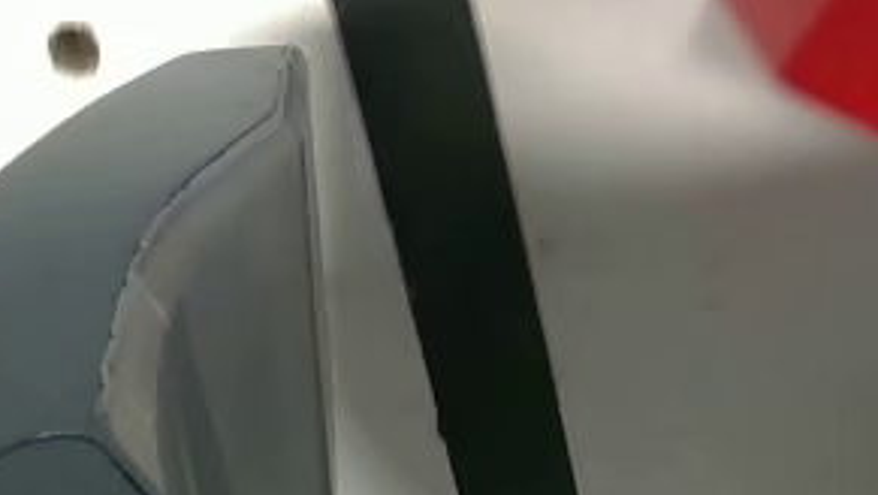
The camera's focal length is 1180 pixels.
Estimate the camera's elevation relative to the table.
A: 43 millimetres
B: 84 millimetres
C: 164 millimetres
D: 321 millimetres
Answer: C
